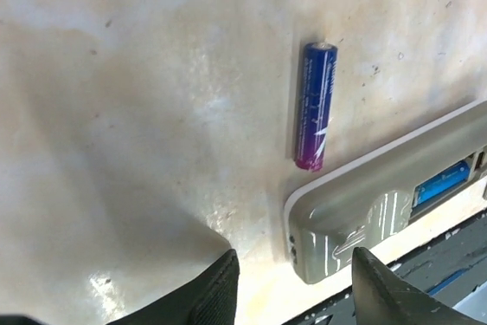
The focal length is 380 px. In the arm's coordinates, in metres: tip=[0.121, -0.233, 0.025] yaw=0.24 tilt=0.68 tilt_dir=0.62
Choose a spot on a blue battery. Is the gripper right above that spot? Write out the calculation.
Blue battery: pixel (455, 173)
Spot straight below the gripper: (297, 256)
Offset right in the picture: about 0.094 m
Offset up in the picture: about 0.007 m
Picture right, in the arm's axes = (cos(yaw), sin(yaw)) = (cos(0.24), sin(0.24)) = (0.971, 0.238)
Picture up, in the arm's axes = (-sin(yaw), cos(yaw)) = (-0.238, 0.971)
Move = offset right * picture right + offset up * picture up = 0.094 * (0.971, 0.238) + 0.007 * (-0.238, 0.971) = (0.090, 0.029) m
New position = tip + move = (0.121, -0.233) + (0.090, 0.029) = (0.211, -0.204) m
Length of the move = sqrt(0.090^2 + 0.029^2) = 0.095 m
Lined up (within 0.02 m)? 0.095 >= 0.02, so no
